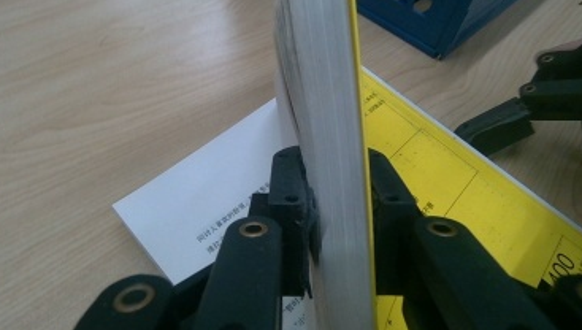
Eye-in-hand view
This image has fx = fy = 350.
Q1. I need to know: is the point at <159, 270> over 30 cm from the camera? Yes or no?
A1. No.

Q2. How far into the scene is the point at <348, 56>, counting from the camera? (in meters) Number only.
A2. 0.074

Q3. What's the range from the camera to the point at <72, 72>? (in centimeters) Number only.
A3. 21.1

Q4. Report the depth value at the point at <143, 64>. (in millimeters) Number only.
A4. 221

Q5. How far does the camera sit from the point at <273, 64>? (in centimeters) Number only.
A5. 23.2

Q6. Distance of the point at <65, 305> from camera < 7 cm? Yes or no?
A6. No.

